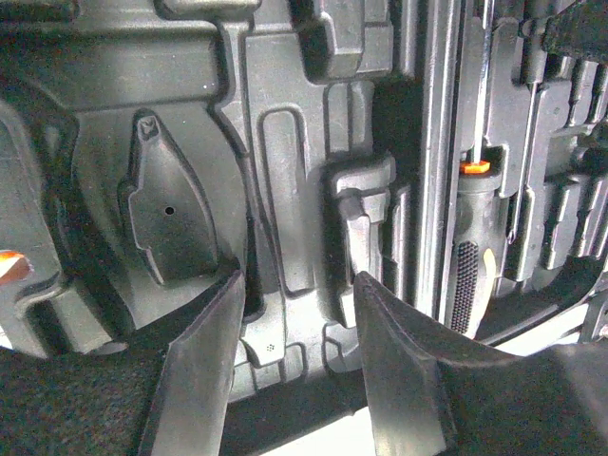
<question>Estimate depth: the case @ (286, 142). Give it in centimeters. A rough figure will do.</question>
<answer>14</answer>
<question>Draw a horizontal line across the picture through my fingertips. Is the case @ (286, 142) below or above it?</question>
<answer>above</answer>
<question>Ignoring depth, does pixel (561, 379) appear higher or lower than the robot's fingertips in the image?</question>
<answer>lower</answer>
